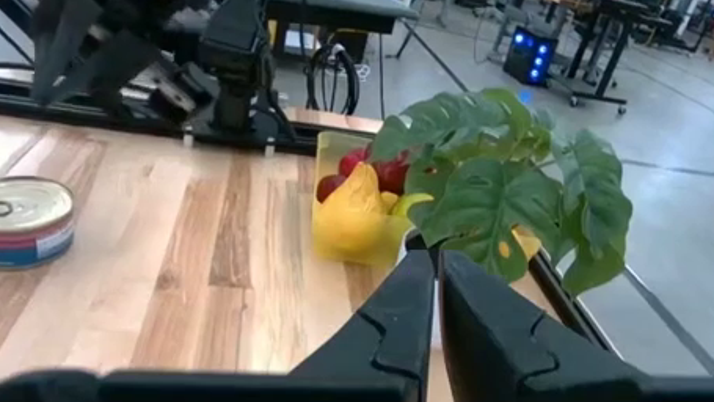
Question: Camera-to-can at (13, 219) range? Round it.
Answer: 0.4 meters

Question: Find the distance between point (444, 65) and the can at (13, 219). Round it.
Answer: 4.4 meters

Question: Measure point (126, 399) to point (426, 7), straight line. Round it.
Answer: 6.2 meters

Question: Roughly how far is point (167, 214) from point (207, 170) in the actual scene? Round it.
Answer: 0.1 meters

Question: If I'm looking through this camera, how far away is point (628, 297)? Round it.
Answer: 2.2 meters

